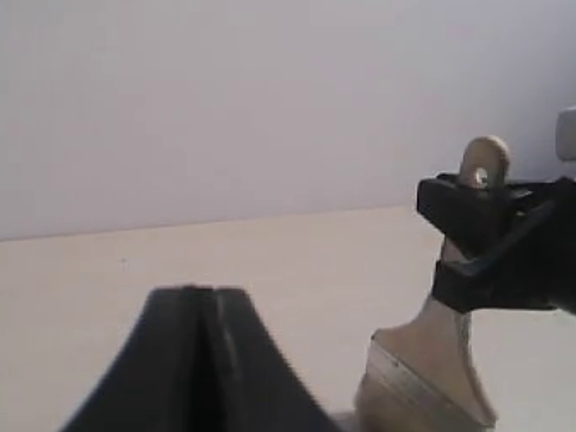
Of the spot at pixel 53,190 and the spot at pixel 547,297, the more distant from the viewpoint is the spot at pixel 53,190.
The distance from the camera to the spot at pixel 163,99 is 30.1 inches.
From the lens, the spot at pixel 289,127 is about 34.3 inches away.
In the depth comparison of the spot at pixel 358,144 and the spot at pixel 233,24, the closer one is the spot at pixel 233,24.
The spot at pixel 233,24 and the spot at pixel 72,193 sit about 8.5 inches from each other.
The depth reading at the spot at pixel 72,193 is 29.8 inches.
